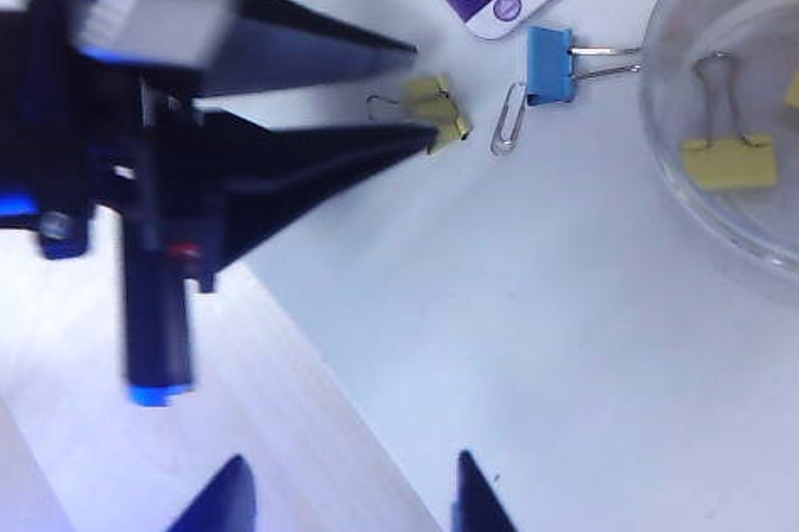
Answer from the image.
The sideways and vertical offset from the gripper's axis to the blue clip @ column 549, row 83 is 4.5 cm right and 3.0 cm down.
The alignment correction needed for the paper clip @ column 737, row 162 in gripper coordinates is 9.7 cm right and 3.6 cm down.
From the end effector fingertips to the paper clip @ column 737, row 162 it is 16.9 cm.
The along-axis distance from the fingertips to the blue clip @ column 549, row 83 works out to 17.3 cm.
